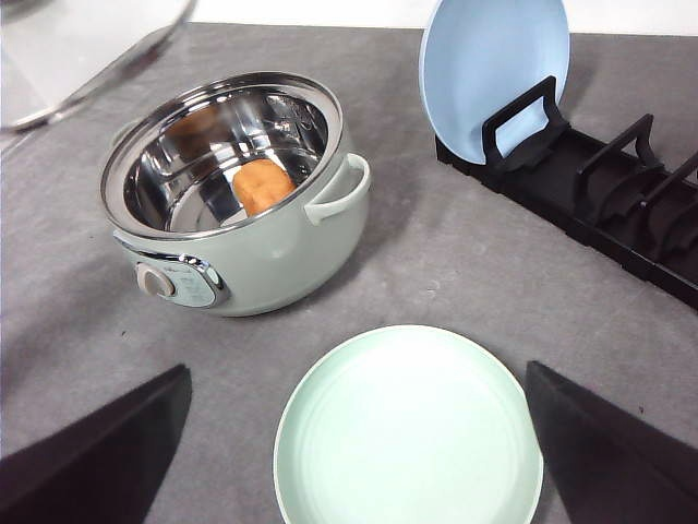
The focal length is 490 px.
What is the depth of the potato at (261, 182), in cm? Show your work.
Physical span ~ 5.3 cm
Edges: (238, 199), (282, 169)
Span in pixels = sqrt((282 - 238)**2 + (199 - 169)**2) = 53 px
Distance = focal length * physical span / span in pixels = 490 * 5.3 / 53 = 49.0 cm
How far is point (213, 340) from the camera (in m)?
0.49
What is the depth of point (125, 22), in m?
0.98
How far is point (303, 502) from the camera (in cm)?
36.6
